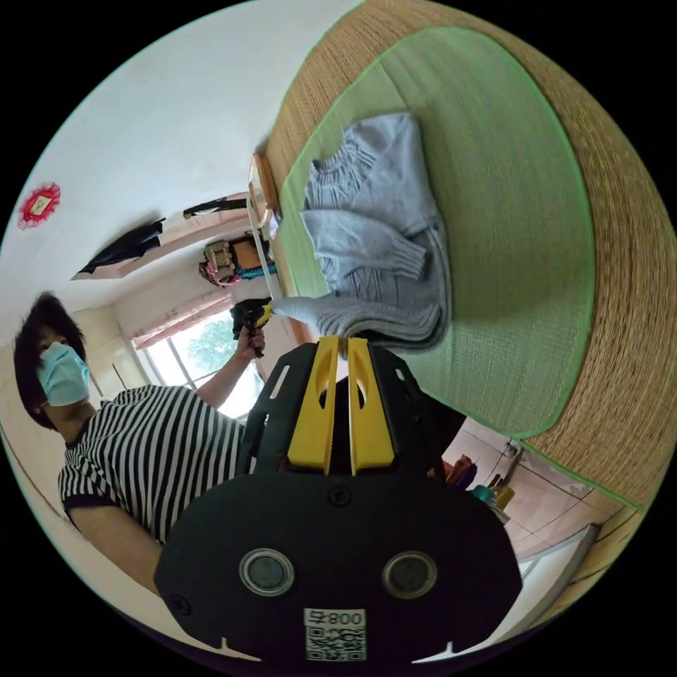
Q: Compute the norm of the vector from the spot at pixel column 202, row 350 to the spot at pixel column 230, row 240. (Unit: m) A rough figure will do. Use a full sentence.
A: The vector from the spot at pixel column 202, row 350 to the spot at pixel column 230, row 240 has a length of 1.88 m.
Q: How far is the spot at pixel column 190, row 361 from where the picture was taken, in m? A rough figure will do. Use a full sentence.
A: In camera coordinates, the spot at pixel column 190, row 361 has a depth of 2.80 m.
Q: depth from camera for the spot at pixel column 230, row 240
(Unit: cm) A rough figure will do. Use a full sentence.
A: The distance from the camera to the spot at pixel column 230, row 240 is 197 cm.
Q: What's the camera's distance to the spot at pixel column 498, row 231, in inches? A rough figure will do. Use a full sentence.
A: The camera is separated from the spot at pixel column 498, row 231 by 6 in.
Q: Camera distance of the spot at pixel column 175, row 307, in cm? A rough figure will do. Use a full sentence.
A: From where the picture was taken, the spot at pixel column 175, row 307 is about 227 cm away.
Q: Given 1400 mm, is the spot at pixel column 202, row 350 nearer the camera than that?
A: Nope.
